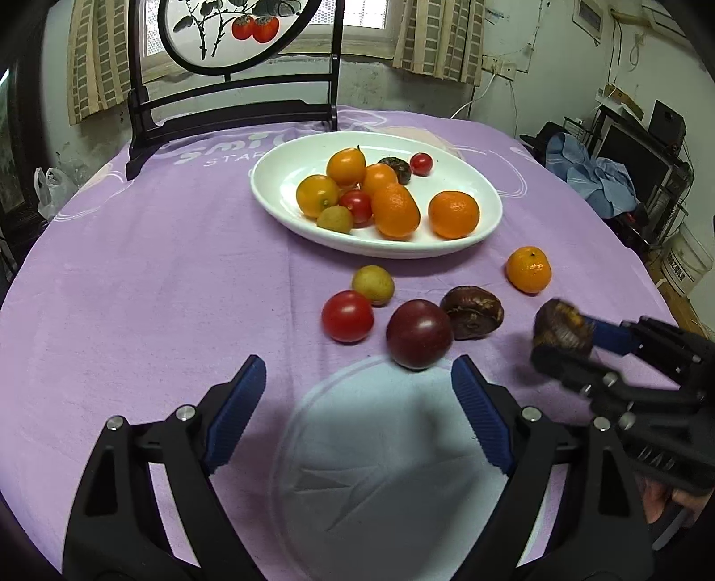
Q: What's the camera's distance to the red tomato at pixel [347, 316]? Don't guess: give not visible if it isn't shown.
A: That's 0.151 meters.
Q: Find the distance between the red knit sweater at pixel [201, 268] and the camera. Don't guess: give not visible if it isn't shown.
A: not visible
Q: Is a white oval plate in the frame? Write 1 for yes and 0 for no.
A: 1
Q: What's the depth of the spot at pixel [349, 493] in this frame?
A: 0.106 meters.
Q: does the spot at pixel [318, 300] sit closer to the lens than the dark red plum does
Write 1 for yes and 0 for no. Don't guess: give not visible if it isn't shown.
A: 0
Q: At which pixel can you see a small orange, and how far away, in meters? Don't guess: give not visible if it isn't shown.
A: [528, 269], 0.195 meters
Q: The spot at pixel [321, 49] or the spot at pixel [285, 275]: which one is nearer the camera?
A: Looks like the spot at pixel [285, 275].
